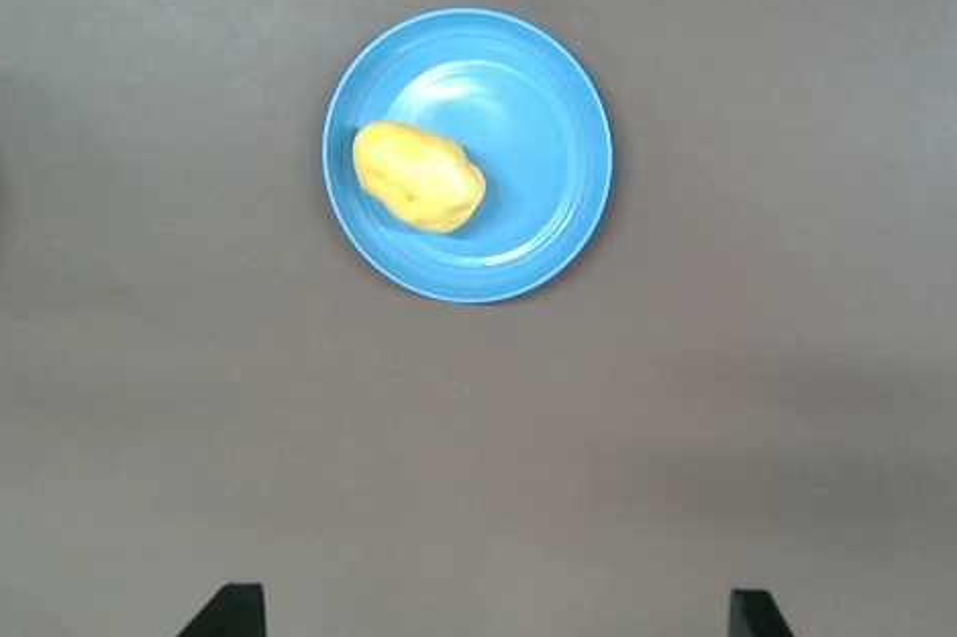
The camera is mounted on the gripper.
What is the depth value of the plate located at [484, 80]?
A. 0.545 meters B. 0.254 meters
A
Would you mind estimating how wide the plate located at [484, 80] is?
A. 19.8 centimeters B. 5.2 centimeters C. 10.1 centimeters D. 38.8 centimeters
A
